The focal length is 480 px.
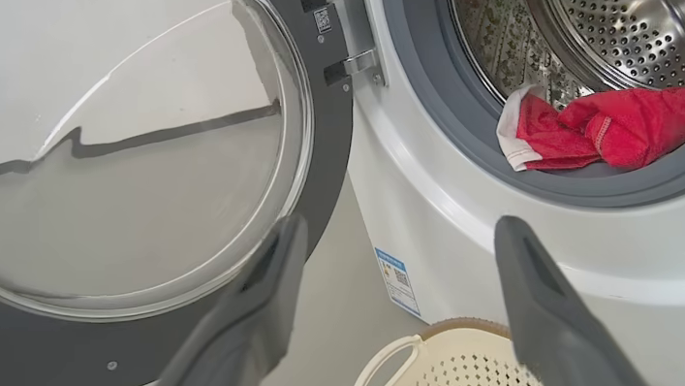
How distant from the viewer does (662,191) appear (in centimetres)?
31.1

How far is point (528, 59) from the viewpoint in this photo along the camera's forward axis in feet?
1.893

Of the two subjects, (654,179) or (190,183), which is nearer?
(654,179)

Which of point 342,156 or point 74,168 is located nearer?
point 74,168

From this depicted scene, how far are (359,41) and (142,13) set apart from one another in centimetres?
19.4

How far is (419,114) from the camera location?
1.527 feet

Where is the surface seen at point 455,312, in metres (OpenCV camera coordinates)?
(0.138, 0.144, 0.576)

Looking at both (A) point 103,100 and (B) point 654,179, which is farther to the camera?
(A) point 103,100

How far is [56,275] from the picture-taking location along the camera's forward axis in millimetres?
388

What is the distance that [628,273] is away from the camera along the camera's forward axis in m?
0.363

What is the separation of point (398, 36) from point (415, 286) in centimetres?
33.9

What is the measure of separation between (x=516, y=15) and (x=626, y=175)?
0.314m

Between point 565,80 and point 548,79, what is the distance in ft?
0.069

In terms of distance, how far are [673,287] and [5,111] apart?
500 mm

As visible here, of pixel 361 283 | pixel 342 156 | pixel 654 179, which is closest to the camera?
pixel 654 179

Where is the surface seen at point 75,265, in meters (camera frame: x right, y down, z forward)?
(-0.208, 0.056, 0.394)

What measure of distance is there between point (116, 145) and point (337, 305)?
0.471 metres

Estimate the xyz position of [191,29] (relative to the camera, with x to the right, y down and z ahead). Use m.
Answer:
(-0.125, -0.136, 0.397)

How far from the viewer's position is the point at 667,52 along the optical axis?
522 millimetres

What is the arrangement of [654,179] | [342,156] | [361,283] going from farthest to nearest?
[361,283], [342,156], [654,179]

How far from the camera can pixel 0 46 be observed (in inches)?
13.53

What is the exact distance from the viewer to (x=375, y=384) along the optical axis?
0.476 metres

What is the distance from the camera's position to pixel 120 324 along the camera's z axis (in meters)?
0.402
